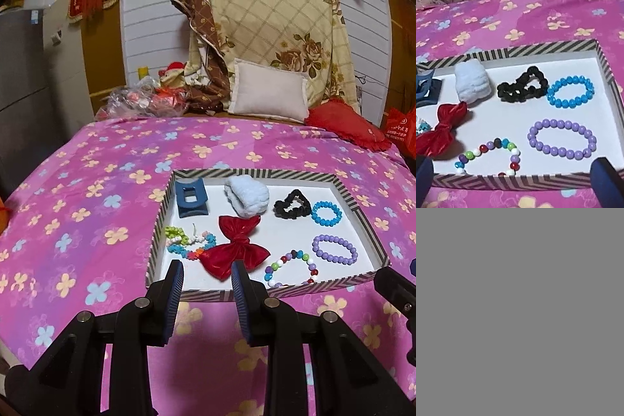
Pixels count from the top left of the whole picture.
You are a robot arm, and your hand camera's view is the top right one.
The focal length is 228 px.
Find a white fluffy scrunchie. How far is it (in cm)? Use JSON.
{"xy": [472, 80], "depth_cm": 31.2}
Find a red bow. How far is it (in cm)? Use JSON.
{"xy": [438, 135], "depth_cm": 27.2}
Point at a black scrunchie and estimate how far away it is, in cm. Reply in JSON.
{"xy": [521, 84], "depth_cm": 33.2}
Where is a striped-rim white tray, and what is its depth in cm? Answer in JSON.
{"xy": [498, 182], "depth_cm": 20.4}
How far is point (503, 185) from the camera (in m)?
0.21
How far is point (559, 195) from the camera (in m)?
0.20
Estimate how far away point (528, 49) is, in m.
0.36
